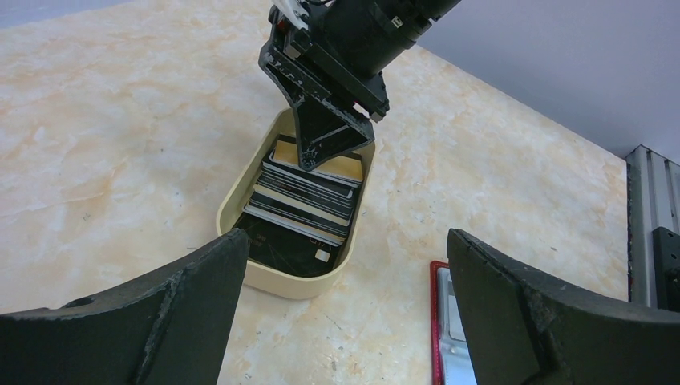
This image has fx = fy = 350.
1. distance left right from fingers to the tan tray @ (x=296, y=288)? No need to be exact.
4 centimeters left
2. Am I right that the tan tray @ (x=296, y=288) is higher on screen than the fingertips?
No
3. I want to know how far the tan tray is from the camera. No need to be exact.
About 25 centimeters
